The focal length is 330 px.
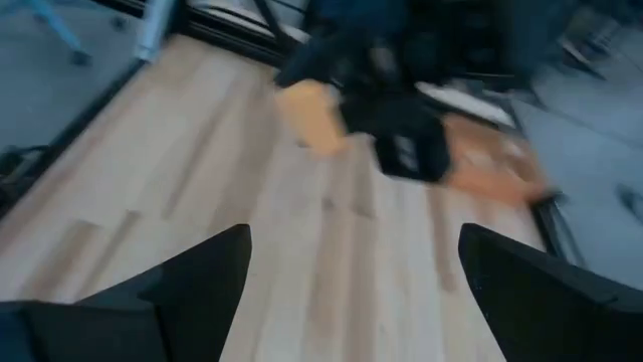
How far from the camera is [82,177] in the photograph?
0.37 meters

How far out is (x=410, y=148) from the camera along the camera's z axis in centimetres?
23.9

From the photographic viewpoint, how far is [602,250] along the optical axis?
2184mm

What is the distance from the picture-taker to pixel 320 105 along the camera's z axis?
0.532 ft

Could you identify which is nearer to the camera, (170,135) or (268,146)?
(170,135)

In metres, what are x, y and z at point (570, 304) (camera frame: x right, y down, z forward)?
(0.048, 0.024, 0.063)

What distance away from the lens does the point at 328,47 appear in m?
0.17

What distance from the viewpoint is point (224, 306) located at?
86mm

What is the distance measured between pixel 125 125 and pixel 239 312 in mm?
297

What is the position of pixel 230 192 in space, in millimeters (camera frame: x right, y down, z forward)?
(-124, 12, 426)

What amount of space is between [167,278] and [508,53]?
191 millimetres

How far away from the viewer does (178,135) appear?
45.6cm

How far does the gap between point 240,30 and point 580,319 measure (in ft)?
2.29

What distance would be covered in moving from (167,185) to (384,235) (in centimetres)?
29.6

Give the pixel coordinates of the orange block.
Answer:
[313,115]

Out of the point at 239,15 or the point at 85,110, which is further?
the point at 239,15

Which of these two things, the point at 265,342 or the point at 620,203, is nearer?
the point at 265,342

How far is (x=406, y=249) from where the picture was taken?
460mm
